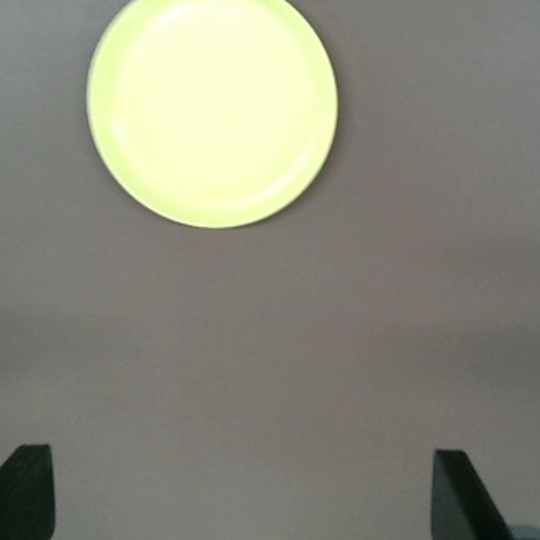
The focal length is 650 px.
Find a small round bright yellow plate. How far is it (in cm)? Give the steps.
Position in the image: (212, 87)
Edges: (89, 101), (335, 101)
Size in pixels = 335 - 89 = 246 px
Real size ≈ 18.6 cm
Depth = focal length · real size / size in pixels = 650 · 18.6 / 246 = 49.1 cm
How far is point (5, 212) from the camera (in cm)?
52.1
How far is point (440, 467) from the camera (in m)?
0.14
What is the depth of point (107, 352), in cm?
54.2
